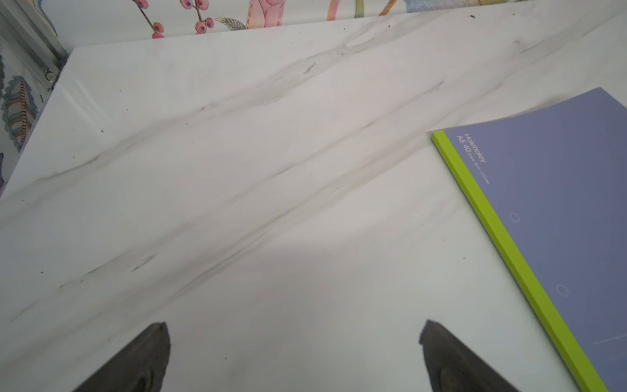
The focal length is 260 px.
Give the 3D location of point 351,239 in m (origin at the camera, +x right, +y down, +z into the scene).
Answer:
(0.025, 0.028, 0.183)

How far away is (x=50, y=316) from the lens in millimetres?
150

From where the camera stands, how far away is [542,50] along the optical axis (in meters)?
0.299

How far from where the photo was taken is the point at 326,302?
0.162 metres

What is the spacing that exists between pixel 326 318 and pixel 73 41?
1.352 ft

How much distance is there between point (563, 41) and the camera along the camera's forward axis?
0.308m

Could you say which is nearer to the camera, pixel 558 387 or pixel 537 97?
pixel 558 387

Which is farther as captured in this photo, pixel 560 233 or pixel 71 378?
pixel 560 233

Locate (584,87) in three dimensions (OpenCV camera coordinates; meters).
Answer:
(0.262, -0.098, 0.270)

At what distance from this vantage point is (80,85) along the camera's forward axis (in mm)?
253

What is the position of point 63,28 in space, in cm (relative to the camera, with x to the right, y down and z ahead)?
(-29.6, -18.5, 28.6)

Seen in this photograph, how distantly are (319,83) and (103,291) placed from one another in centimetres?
23.9

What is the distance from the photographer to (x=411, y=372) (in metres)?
0.147

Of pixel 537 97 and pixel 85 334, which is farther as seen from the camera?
pixel 537 97

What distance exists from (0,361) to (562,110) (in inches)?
17.40

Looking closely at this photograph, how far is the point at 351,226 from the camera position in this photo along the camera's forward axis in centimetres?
18.8

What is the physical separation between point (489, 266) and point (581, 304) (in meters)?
0.050

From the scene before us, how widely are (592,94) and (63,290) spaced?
0.450m

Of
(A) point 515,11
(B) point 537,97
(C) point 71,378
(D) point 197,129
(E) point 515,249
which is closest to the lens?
(C) point 71,378

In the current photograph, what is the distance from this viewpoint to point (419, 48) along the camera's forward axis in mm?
296

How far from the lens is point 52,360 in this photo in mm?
140

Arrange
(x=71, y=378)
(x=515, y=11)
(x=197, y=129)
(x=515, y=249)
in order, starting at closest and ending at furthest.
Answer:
(x=71, y=378)
(x=515, y=249)
(x=197, y=129)
(x=515, y=11)

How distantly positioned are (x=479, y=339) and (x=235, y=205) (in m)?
0.172
